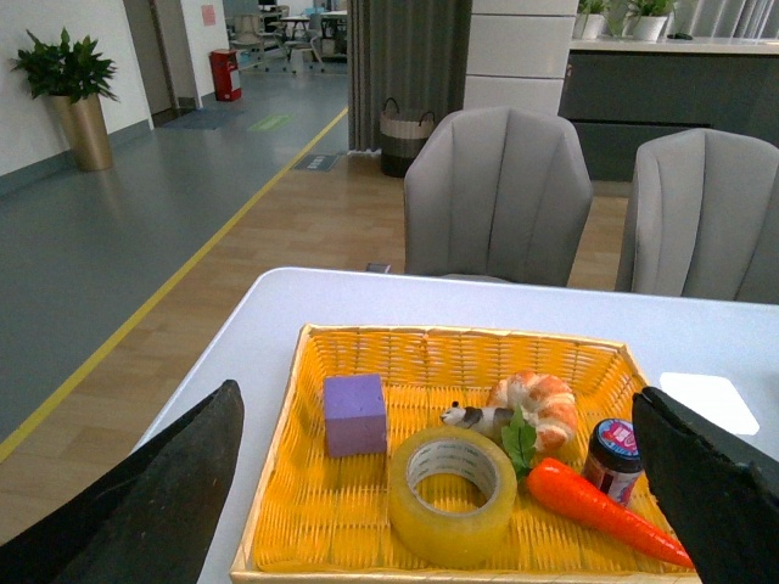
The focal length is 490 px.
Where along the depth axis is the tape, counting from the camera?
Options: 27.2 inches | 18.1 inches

18.1 inches

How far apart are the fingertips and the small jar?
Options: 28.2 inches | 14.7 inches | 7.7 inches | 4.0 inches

14.7 inches

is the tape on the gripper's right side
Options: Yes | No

Yes

